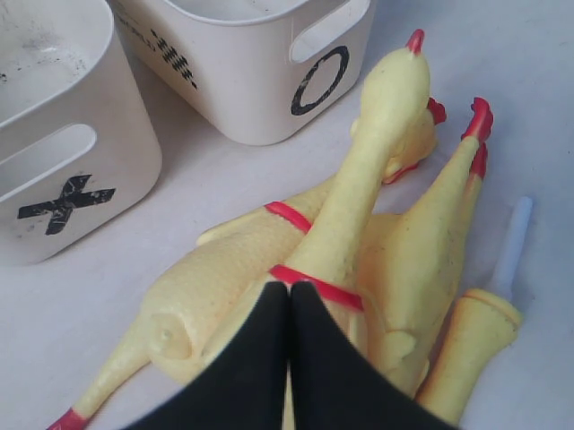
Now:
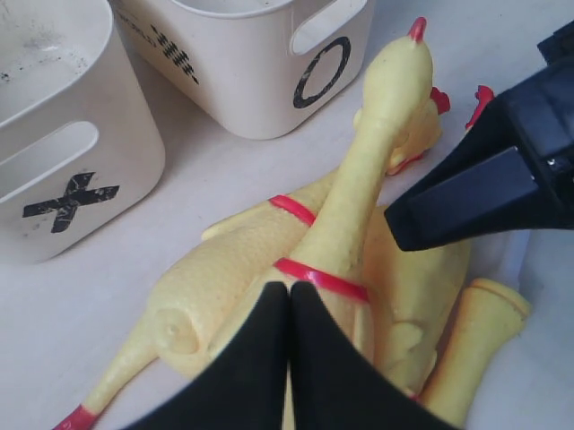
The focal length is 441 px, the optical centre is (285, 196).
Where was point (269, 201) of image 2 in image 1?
[265, 207]
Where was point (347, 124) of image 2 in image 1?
[344, 132]
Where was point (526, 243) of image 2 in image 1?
[519, 254]
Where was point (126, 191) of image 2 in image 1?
[121, 194]
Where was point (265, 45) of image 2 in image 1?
[265, 52]
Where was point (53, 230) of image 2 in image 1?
[47, 232]
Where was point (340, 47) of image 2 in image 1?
[338, 55]
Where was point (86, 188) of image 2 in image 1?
[82, 191]
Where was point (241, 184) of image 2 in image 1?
[237, 190]
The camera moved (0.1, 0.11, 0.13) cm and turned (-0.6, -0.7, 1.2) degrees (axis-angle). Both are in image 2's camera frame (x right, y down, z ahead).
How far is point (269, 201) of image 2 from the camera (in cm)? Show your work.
Same point in image 1: (265, 207)
Lens distortion: small
Corrected for the turn = (265, 207) rotated by (0.6, 0.7, -1.2) degrees = (271, 203)
Shift in x = 271 − 269 = 2 px, too small to triangulate
Estimated depth ≈ 31.0 cm
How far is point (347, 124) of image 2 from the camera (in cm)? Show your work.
Same point in image 1: (344, 132)
Lens distortion: small
Corrected for the turn = (344, 132) rotated by (0.6, 0.7, -1.2) degrees = (348, 126)
Shift in y = 126 − 124 = 2 px, too small to triangulate
Estimated depth ≈ 39.0 cm
